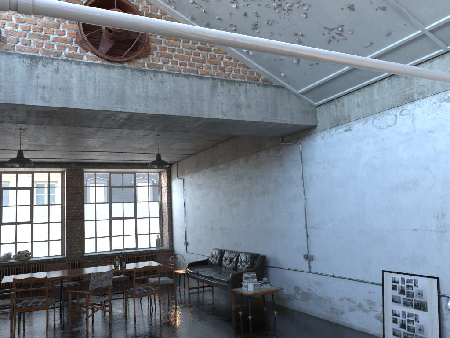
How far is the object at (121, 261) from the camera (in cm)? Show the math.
Endpoints: (121, 252), (121, 269)
Physical span ≈ 37.0 cm
Apparent span = 269 - 252 = 17 px
Focal length ≈ 390 px
Depth = focal length × physical span / apparent span = 390 × 37.0 / 17 = 848.8 cm
